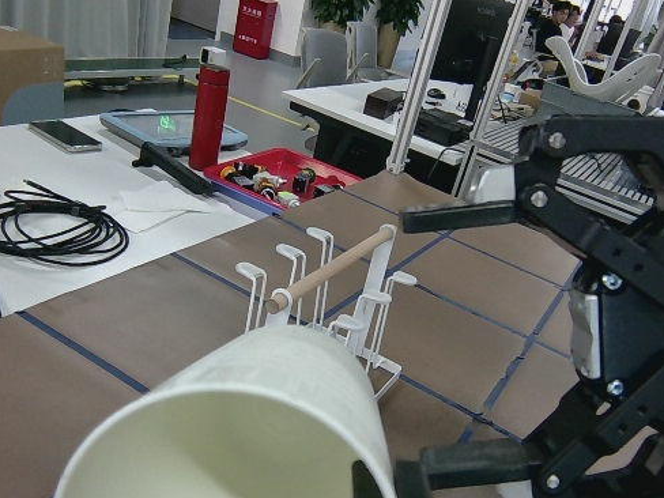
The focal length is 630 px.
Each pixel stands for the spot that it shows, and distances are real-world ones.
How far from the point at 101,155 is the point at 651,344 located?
1.305 m

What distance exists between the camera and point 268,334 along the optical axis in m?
0.202

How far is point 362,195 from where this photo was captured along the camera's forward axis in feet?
4.237

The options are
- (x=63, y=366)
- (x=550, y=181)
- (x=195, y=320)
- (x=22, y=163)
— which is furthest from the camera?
(x=22, y=163)

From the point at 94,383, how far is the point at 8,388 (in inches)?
3.00

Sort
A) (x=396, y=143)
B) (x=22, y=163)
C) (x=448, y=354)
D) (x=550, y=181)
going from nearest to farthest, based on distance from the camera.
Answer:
(x=550, y=181), (x=448, y=354), (x=22, y=163), (x=396, y=143)

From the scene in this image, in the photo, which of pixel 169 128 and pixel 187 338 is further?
pixel 169 128

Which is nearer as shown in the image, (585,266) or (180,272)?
(585,266)

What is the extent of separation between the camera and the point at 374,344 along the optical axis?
0.798m

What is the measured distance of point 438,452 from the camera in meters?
0.235

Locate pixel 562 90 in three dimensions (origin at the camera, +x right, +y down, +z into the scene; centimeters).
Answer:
(86.1, -59.1, 235.7)

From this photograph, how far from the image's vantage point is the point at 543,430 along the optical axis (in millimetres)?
232

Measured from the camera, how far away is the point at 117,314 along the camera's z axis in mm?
744

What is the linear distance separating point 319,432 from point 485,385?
626 mm

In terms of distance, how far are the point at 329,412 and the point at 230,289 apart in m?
0.732

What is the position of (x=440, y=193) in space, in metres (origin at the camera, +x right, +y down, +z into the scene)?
(0.243, -0.123, 1.414)

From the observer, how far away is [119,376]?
65.3 cm

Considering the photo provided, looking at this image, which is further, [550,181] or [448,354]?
[448,354]

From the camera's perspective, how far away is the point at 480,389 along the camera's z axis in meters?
0.775

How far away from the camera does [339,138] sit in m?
2.221

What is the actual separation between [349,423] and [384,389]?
0.602 meters

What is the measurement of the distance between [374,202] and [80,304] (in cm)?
67.1

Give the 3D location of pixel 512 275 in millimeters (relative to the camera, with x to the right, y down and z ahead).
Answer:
(319, 47, 1108)
